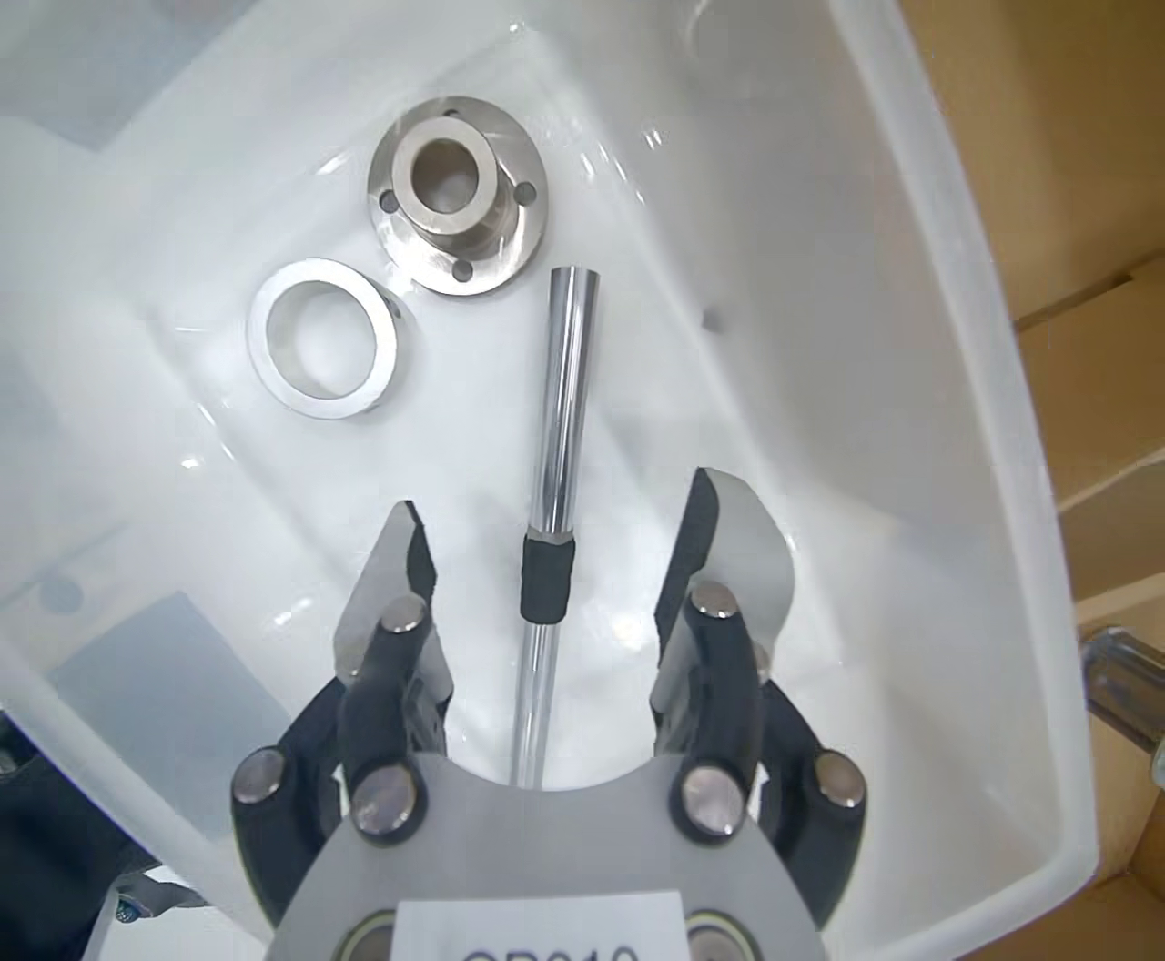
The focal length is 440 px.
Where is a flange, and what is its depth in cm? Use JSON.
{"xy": [447, 195], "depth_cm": 13.1}
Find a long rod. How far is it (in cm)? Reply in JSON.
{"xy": [572, 285], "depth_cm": 14.2}
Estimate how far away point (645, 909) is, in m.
0.046
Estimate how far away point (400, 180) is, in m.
0.118
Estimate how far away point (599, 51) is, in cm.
13.1
